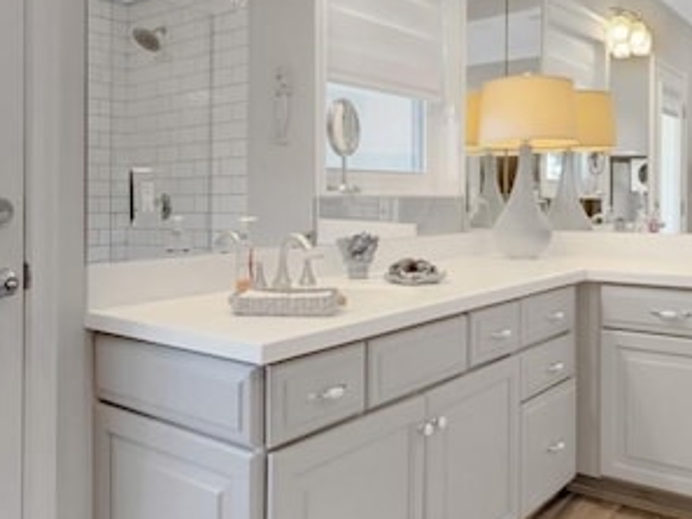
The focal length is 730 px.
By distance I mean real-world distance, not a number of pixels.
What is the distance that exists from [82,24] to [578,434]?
2079 millimetres

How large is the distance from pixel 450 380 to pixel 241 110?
0.91 m

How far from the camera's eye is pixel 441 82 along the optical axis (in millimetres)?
2847

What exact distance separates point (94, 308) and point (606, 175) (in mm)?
2216

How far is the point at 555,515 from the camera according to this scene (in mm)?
2551

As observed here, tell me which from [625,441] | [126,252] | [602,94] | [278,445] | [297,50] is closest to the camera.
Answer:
[278,445]

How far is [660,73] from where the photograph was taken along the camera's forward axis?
2922mm

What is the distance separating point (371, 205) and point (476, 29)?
1.00 meters

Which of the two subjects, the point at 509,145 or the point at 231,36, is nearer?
the point at 231,36

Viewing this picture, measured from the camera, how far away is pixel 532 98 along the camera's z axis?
2.72 meters

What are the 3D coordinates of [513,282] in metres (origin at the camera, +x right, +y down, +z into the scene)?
(0.49, 0.07, 2.16)

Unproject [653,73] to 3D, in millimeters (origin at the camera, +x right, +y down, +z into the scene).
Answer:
(1211, -741, 2932)

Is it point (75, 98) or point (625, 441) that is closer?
point (75, 98)

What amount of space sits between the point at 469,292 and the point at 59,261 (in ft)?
3.34

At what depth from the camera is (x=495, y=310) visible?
79.5 inches

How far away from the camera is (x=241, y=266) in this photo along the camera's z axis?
6.46ft

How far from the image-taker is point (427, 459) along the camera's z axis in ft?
5.76

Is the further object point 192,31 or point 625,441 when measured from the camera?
point 625,441

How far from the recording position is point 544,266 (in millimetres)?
2658

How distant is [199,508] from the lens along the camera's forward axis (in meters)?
1.41

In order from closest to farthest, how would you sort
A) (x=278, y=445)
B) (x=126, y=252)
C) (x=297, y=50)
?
(x=278, y=445) → (x=126, y=252) → (x=297, y=50)

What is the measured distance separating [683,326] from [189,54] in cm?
175

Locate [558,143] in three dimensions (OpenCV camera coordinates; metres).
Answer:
(0.84, -0.47, 2.93)
